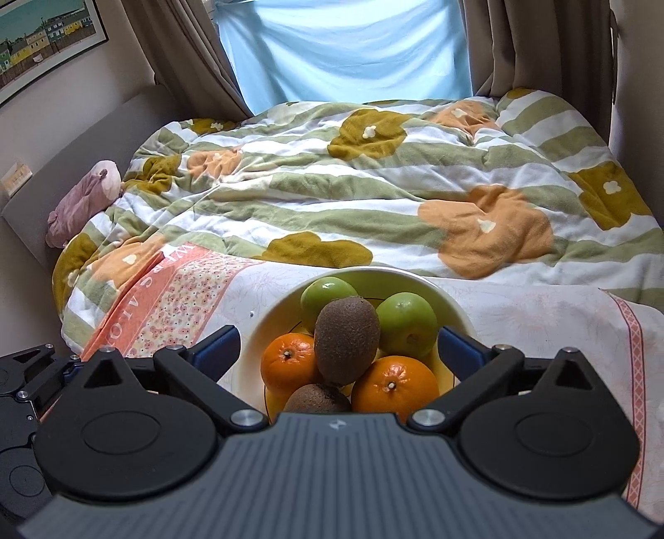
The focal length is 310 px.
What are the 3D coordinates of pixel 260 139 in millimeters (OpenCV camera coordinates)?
(-283, -436, 1084)

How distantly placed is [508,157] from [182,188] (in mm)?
1043

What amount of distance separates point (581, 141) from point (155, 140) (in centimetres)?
163.2

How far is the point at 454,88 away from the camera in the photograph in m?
1.156

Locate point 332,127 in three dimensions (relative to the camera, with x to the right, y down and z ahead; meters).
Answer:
(-0.011, -0.428, 0.974)

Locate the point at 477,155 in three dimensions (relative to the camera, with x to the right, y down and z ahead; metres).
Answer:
(0.344, -0.245, 0.671)

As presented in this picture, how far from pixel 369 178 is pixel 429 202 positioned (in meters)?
0.181

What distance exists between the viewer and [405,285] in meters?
0.271

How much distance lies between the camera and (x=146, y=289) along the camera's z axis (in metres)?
0.405

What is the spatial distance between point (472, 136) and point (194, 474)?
0.963 metres

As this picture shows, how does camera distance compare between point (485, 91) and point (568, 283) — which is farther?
point (485, 91)

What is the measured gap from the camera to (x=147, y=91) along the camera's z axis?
1.251 metres

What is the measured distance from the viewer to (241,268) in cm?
40.2

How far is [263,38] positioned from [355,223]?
1.234 m

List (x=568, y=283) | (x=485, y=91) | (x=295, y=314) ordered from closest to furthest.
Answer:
(x=295, y=314) → (x=568, y=283) → (x=485, y=91)

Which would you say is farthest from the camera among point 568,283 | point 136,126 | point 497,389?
point 136,126

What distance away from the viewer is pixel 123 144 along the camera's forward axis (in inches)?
44.33

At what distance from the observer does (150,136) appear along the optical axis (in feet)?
4.124

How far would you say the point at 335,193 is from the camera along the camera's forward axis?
2.513 ft

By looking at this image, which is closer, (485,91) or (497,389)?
(497,389)

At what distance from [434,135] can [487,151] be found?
0.143 m

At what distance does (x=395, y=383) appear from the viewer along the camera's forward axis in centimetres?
18.5

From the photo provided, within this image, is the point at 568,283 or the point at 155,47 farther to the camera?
the point at 155,47
